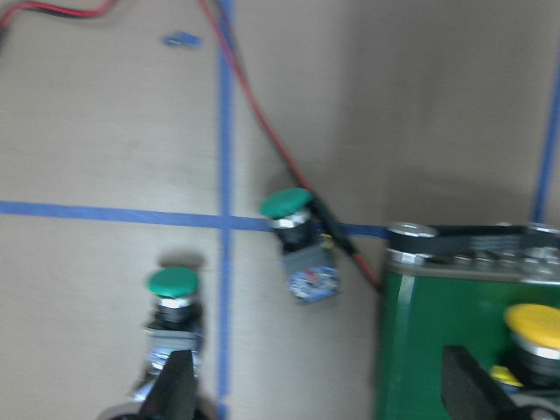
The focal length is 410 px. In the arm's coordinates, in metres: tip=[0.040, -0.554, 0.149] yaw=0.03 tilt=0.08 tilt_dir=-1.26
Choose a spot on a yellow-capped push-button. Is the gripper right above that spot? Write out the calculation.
Yellow-capped push-button: at (535, 323)
Where the gripper would land: (297, 259)
Error right in the image: about 0.141 m
Error up in the image: about -0.027 m
Image right, in the arm's axes = (cos(yaw), sin(yaw)) = (cos(0.03), sin(0.03)) = (1.000, 0.030)
Image up, in the arm's axes = (-sin(yaw), cos(yaw)) = (-0.030, 1.000)
Move = error right * image right + error up * image up = 0.141 * (1.000, 0.030) + (-0.027) * (-0.030, 1.000) = (0.142, -0.023) m
Goal = tip + move = (0.040, -0.554) + (0.142, -0.023) = (0.182, -0.577) m
Length of the move = sqrt(0.142^2 + (-0.023)^2) = 0.144 m
Lined up (within 0.02 m)? 0.144 >= 0.02, so no
